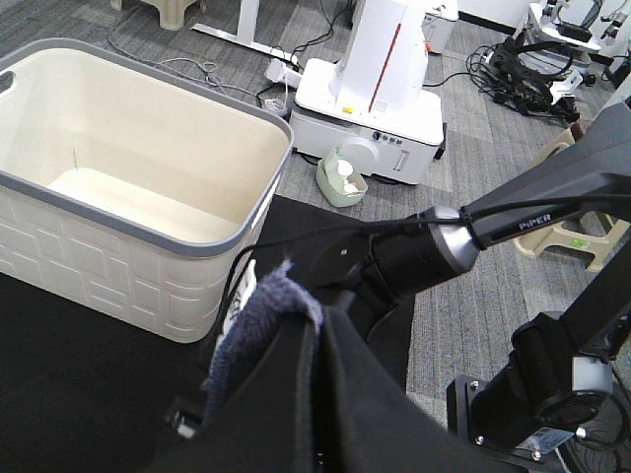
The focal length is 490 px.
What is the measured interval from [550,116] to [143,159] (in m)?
2.436

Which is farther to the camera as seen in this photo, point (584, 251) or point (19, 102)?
point (584, 251)

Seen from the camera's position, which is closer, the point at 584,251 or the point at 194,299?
the point at 194,299

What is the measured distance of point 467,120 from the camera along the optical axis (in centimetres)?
235.7

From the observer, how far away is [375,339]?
662 millimetres

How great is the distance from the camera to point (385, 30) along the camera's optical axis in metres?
1.559

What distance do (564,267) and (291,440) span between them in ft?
6.543

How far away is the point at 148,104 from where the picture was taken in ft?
2.138

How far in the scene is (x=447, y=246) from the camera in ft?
1.309

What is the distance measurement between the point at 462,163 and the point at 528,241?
1.480 ft

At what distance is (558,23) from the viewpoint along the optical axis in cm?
255.8

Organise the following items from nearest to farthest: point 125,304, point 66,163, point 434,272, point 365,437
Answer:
point 365,437 → point 434,272 → point 125,304 → point 66,163

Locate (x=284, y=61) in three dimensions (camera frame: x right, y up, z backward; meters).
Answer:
(-0.137, 0.722, -2.295)

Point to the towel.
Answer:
(258, 330)

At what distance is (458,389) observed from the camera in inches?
23.81

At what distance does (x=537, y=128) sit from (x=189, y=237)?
225.3 centimetres

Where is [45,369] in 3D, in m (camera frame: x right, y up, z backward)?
(-0.293, -0.169, -0.537)

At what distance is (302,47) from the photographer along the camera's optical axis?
245.0cm
